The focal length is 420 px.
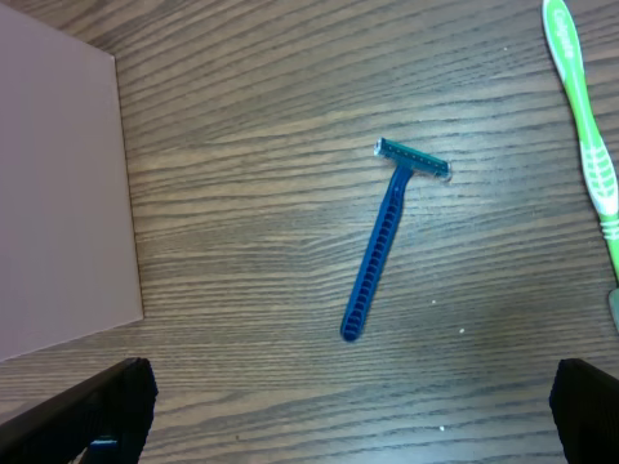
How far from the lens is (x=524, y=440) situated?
214 mm

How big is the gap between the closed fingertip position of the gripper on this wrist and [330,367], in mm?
165

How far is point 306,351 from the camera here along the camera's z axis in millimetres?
258

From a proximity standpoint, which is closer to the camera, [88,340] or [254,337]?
[254,337]

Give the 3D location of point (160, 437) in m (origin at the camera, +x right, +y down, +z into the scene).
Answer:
(-0.101, 0.141, 0.296)

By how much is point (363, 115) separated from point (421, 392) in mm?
164

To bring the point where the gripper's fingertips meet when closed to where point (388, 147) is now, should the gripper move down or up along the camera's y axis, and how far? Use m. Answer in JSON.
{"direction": "up", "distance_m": 0.080}

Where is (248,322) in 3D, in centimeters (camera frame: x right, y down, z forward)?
(-3.8, 5.8, 27.2)

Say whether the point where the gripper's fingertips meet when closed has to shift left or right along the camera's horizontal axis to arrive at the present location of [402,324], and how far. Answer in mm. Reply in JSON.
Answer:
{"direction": "right", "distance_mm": 46}

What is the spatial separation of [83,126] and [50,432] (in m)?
0.247

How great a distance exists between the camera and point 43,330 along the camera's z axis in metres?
0.231

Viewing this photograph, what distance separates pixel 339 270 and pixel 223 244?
0.262 ft

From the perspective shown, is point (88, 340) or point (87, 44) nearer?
point (87, 44)

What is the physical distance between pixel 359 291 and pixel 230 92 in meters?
0.153

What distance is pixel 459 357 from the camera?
0.226 metres

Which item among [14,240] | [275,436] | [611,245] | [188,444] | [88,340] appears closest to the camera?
[611,245]

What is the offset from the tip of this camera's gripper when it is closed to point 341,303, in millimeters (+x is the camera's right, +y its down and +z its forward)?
(11, 8, 155)

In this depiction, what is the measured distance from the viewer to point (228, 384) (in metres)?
0.277

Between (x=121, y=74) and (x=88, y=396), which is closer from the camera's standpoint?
(x=88, y=396)

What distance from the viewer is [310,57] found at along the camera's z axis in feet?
0.840

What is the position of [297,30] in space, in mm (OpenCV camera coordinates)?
(-7, -125, 259)

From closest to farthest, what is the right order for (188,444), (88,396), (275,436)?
(88,396) < (275,436) < (188,444)

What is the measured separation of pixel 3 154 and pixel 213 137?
0.110 metres

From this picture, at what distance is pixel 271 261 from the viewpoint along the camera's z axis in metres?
0.266

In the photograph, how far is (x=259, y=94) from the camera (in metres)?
0.268

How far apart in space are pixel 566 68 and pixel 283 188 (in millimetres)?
169

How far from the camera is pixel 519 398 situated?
0.215m
